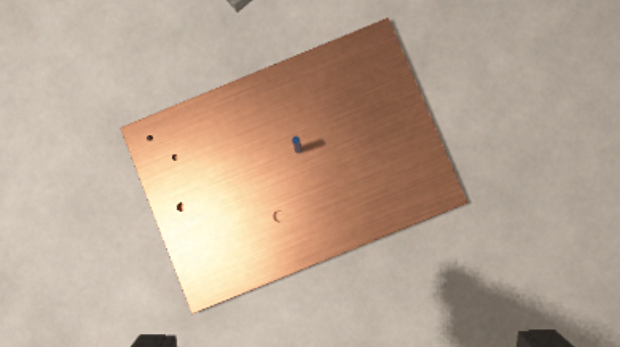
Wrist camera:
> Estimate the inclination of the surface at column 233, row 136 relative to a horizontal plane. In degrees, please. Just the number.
0
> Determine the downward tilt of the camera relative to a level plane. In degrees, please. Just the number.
83
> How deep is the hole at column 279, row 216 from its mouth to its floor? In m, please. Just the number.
0.004
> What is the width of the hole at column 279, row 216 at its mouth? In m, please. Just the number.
0.009
